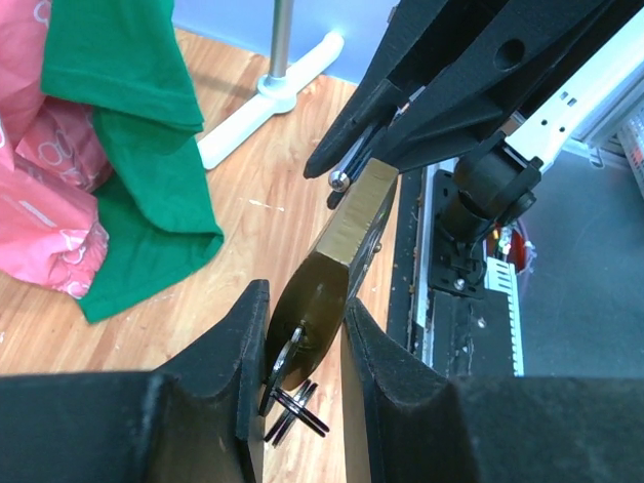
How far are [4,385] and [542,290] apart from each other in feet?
2.02

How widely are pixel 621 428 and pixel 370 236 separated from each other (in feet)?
0.27

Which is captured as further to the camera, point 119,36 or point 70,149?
point 70,149

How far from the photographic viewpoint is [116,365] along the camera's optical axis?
0.39 metres

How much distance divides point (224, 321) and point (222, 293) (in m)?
0.35

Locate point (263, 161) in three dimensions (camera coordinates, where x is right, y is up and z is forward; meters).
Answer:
(-0.077, 0.104, 0.576)

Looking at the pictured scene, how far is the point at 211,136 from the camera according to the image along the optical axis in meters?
0.55

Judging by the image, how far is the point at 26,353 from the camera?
0.38m

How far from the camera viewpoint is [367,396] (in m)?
0.08

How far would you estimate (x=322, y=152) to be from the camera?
171 millimetres

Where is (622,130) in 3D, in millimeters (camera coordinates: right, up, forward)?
(531, 195, 785)

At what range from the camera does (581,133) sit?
76.8cm

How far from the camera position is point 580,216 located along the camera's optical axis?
2.184ft

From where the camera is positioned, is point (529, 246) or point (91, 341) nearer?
point (91, 341)

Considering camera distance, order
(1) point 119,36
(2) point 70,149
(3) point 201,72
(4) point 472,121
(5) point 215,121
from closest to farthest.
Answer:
(4) point 472,121, (1) point 119,36, (2) point 70,149, (5) point 215,121, (3) point 201,72

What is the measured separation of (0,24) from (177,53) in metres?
0.11

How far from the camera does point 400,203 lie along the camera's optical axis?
598 mm

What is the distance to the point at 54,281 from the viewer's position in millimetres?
380

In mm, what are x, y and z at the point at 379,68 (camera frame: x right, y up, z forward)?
(20, 61, 158)

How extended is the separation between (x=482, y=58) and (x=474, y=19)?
0.03m

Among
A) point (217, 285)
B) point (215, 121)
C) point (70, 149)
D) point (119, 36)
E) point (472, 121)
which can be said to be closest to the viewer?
point (472, 121)

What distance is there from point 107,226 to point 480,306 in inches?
16.96
